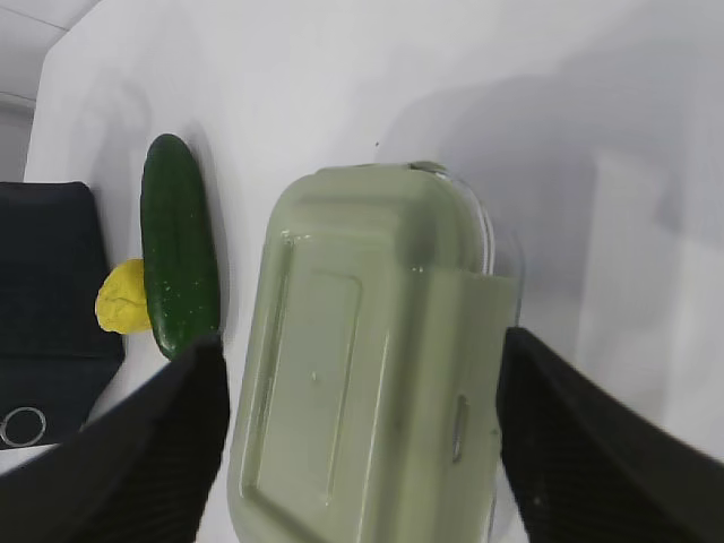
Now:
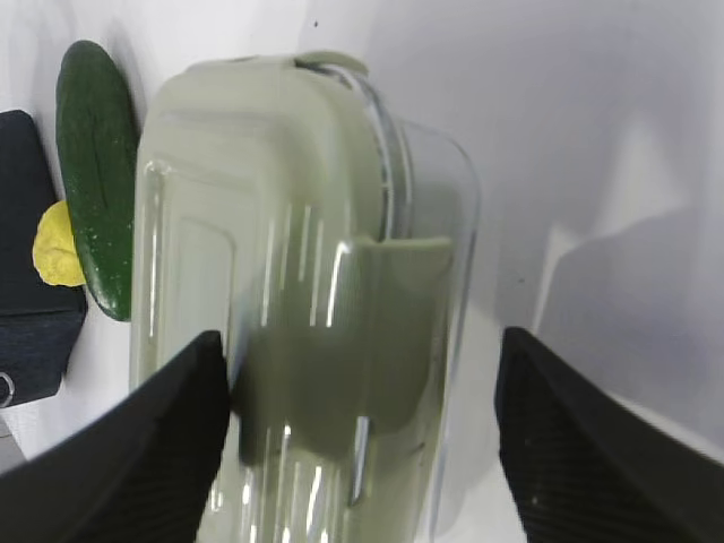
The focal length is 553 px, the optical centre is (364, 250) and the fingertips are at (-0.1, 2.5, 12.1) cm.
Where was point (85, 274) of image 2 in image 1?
[152, 319]
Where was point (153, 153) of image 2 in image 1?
[287, 224]
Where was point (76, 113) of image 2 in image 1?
[160, 190]
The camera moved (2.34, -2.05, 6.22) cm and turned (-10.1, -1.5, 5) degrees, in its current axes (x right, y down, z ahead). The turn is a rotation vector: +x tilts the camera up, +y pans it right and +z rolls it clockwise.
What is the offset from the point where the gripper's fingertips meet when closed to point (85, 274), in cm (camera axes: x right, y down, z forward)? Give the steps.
In image 1: (152, 319)
Lens distortion: small
Corrected for the turn = (152, 319) rotated by (10.1, 1.5, -5) degrees = (173, 238)
Parallax in x = 173 − 85 = 88 px
Pixels from centre = 173 − 364 = -191 px
Depth = (focal length × move right − pixels from centre × move ahead) / parallax = (553 × 2.34 − (-191) × 6.22) / 88 = (1294.02 − (-1188.02)) / 88 = 2482.04 / 88 = 28.2 cm
Right of the camera = (x − centre x) × depth / focal length = (85 − 364) × 28.2 / 553 = -14.2 cm
Down from the camera = (y − centre y) × depth / focal length = (274 − 250) × 28.2 / 553 = 1.2 cm
Offset = (right, down, depth) − fingertips = (-14.2, 1.2, 28.2) − (-0.1, 2.5, 12.1) = (-14.1, -1.3, 16.1) cm
Would closing now pinch that exact spot? no
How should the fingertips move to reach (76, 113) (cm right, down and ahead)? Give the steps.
In image 1: (160, 190)
Lens distortion: small
Corrected for the turn = (160, 190) rotated by (10.1, 1.5, -5) degrees = (161, 108)
Parallax in x = 161 − 76 = 85 px
Pixels from centre = 161 − 364 = -203 px
Depth = (focal length × move right − pixels from centre × move ahead) / parallax = (553 × 2.34 − (-203) × 6.22) / 85 = (1294.02 − (-1262.66)) / 85 = 2556.68 / 85 = 30.1 cm
Right of the camera ≈ -15.5 cm
Down from the camera ≈ -7.4 cm
Offset = (right, down, depth) − fingertips = (-15.5, -7.4, 30.1) − (-0.1, 2.5, 12.1) = (-15.4, -9.9, 18.0) cm
Would closing now pinch that exact spot? no
